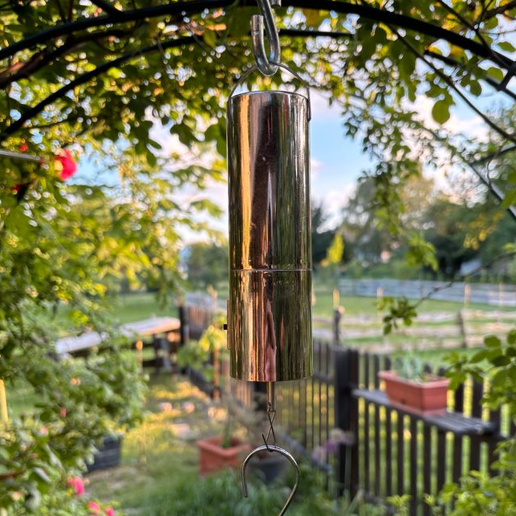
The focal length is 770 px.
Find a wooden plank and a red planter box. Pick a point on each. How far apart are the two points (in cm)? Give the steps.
Wooden plank: pixel (432, 417), depth: about 334.1 cm
Red planter box: pixel (416, 392), depth: about 335.2 cm
Gap across the image: about 12.9 cm
Depth gap = 335.2 - 334.1 = 1.1 cm
Total distance = sqrt(gap across the image^2 + depth gap^2) = sqrt(12.9^2 + 1.1^2) = 12.9 cm
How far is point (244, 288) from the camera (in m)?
1.366
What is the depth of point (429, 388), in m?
3.322
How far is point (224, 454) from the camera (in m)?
4.257
